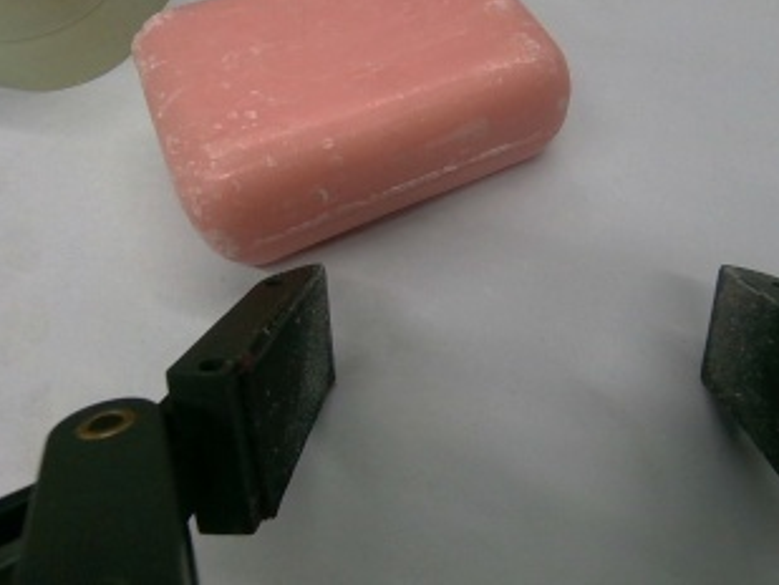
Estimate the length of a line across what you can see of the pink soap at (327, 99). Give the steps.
Real size ≈ 7.4 cm
Edge pixels: (164, 154), (544, 27)
Size in the image = √((544 − 164)² + (154 − 27)²) = 401 px
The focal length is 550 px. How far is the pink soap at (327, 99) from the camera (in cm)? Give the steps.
Depth = focal length × real size / size in the image = 550 × 7.4 / 401 = 10.1 cm
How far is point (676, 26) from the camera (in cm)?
15.2
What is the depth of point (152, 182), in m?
0.12
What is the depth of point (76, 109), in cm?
13.5
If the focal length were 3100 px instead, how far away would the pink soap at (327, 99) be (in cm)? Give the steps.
Depth = focal length × real size / size in the image = 3100 × 7.4 / 401 = 57.2 cm
